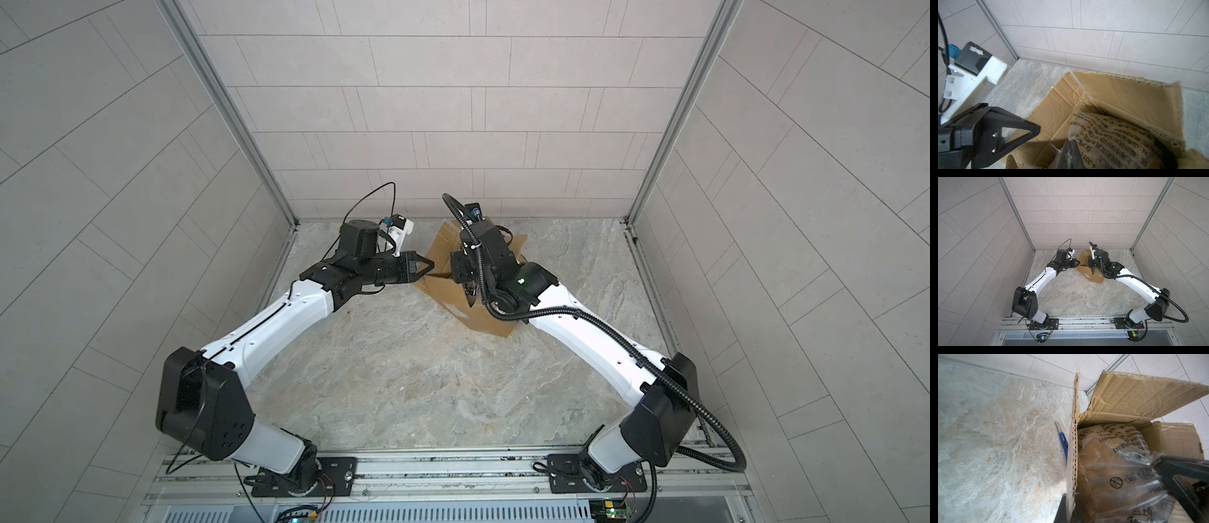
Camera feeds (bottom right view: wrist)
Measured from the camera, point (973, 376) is 28 centimeters away.
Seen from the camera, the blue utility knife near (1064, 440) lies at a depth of 41 centimeters.
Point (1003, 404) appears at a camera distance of 31 centimeters.
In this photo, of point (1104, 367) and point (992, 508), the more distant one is point (1104, 367).
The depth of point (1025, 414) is 35 centimeters.
